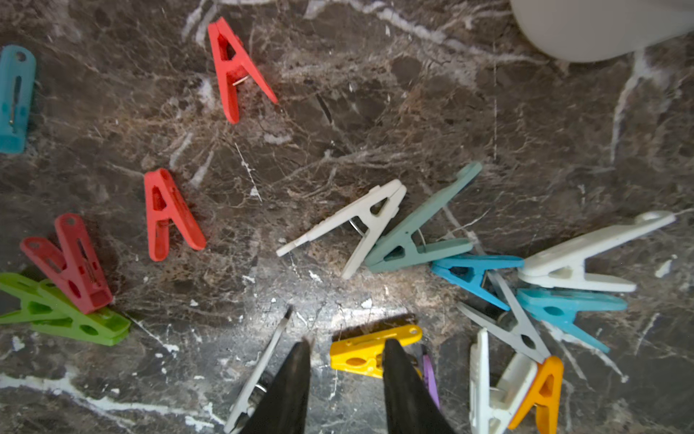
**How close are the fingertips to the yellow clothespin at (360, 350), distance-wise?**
0.053 m

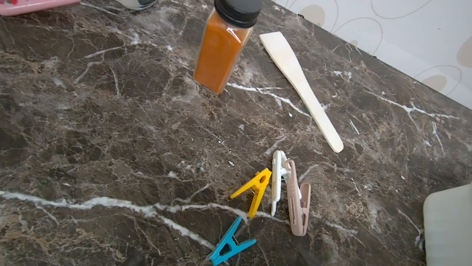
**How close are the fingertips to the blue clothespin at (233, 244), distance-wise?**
0.113 m

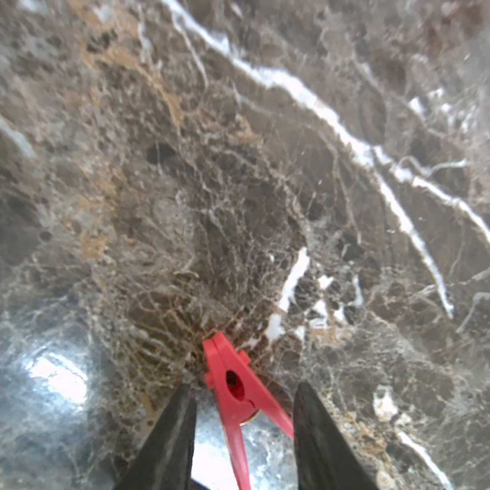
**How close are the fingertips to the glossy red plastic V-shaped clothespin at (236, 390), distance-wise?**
0.008 m

